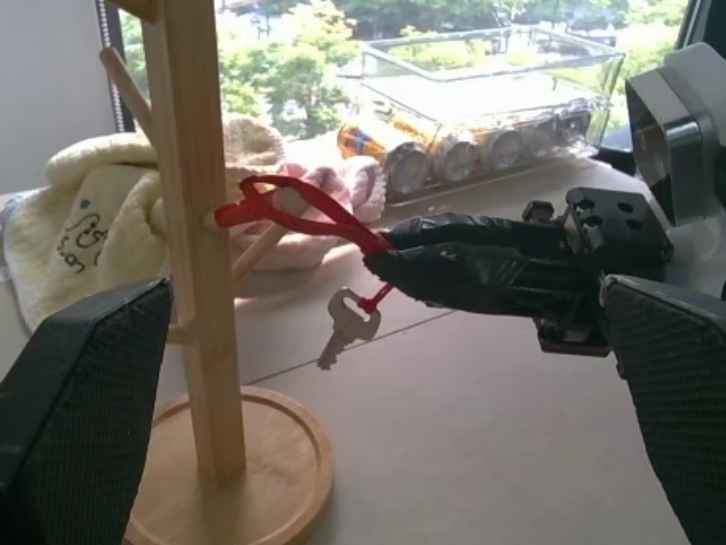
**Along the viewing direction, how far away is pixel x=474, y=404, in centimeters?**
42.2 cm

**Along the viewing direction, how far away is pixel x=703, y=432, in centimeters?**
7.7 cm

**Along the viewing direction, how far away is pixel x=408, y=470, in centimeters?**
36.7 cm

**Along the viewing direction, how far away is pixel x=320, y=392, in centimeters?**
42.4 cm

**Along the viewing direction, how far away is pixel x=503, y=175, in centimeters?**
74.4 cm

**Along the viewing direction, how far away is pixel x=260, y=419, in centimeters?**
38.5 cm

